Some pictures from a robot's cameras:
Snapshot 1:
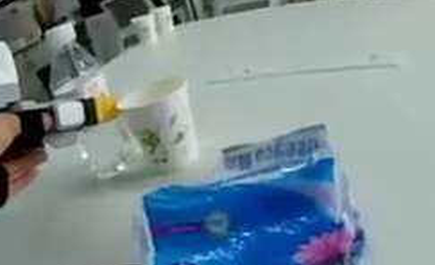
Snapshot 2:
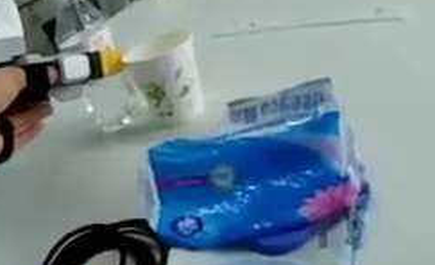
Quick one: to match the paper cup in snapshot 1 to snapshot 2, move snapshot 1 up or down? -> up
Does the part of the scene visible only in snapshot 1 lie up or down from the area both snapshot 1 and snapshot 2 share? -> up
